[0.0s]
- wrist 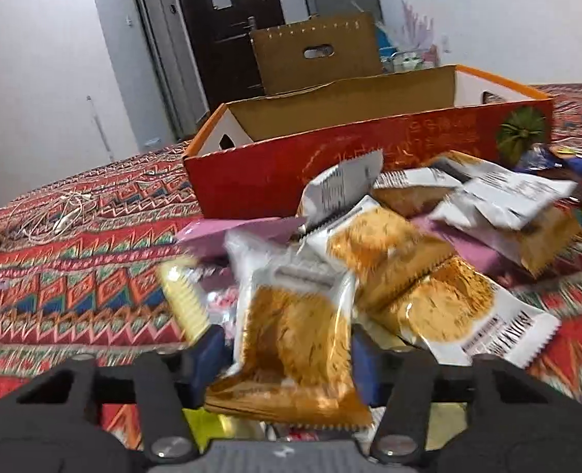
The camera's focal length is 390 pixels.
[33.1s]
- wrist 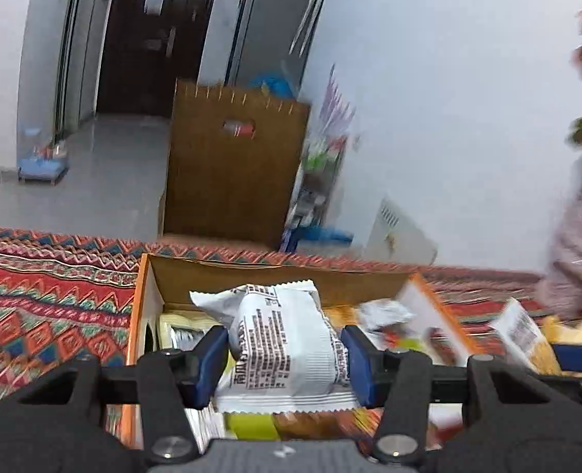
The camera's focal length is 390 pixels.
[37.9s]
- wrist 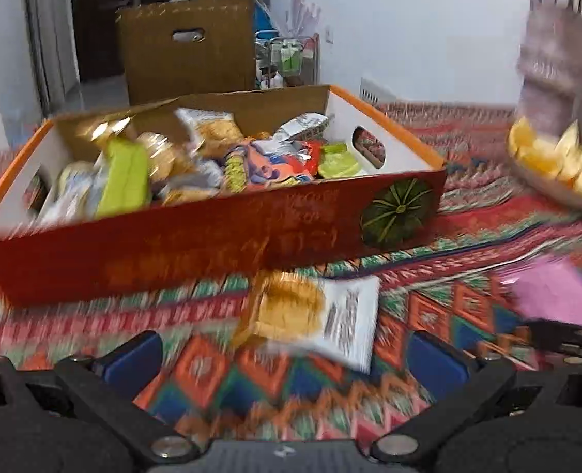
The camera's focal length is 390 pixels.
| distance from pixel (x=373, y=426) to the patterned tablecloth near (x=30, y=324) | 22.3 cm. |
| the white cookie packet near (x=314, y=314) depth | 21.9 cm. |
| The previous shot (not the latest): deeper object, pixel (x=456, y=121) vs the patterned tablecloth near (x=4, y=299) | Pixel (x=456, y=121). |
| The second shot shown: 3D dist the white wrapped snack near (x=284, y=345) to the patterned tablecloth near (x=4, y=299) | 37.5 cm. |
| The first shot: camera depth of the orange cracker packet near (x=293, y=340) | 13.6 cm. |
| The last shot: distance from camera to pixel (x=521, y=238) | 30.1 cm. |
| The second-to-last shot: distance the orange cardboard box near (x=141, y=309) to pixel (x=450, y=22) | 138.4 cm. |
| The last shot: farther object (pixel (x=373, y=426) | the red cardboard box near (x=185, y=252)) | The red cardboard box near (x=185, y=252). |
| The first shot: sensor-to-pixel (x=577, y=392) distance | 12.7 cm. |
